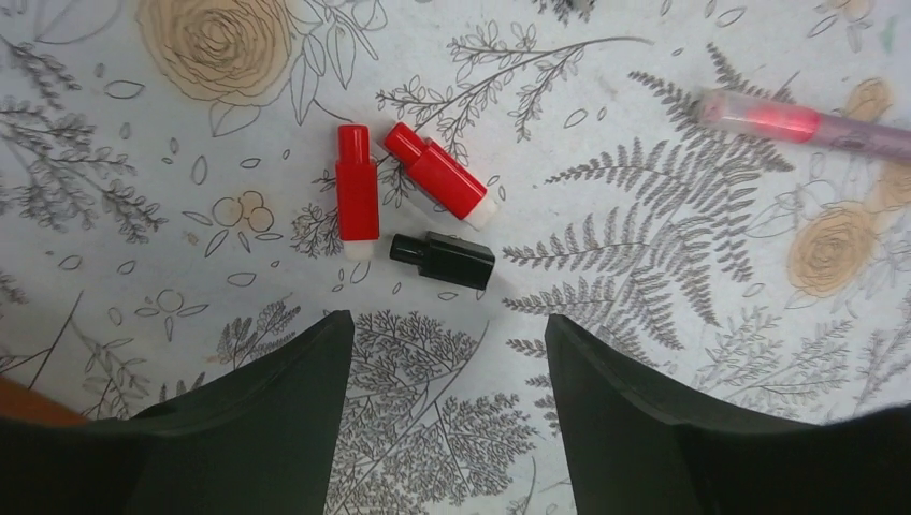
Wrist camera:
whats the distance gripper tips -> the pink highlighter at (732, 112)
Answer: Approximately 11.6 centimetres.
How far are the pincers' tips from the small red cap at (406, 145)?
Answer: Approximately 5.6 centimetres.
